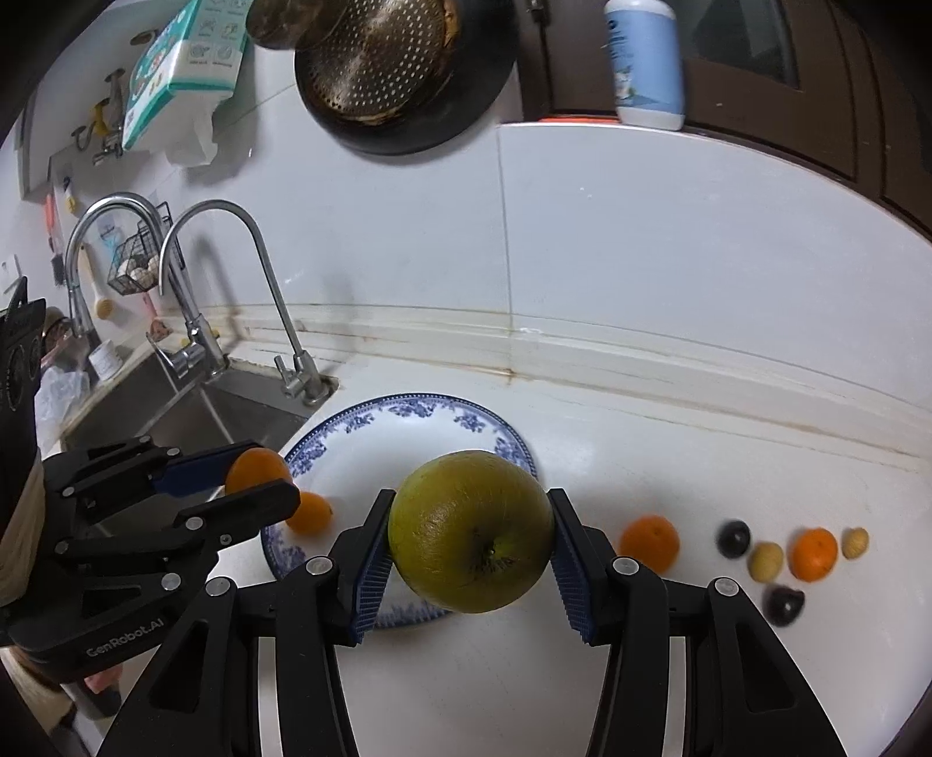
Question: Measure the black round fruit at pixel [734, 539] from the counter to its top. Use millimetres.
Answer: 24

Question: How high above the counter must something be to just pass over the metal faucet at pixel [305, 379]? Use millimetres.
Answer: 31

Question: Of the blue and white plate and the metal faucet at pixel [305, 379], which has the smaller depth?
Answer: blue and white plate

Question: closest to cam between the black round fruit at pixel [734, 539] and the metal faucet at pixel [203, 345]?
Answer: black round fruit

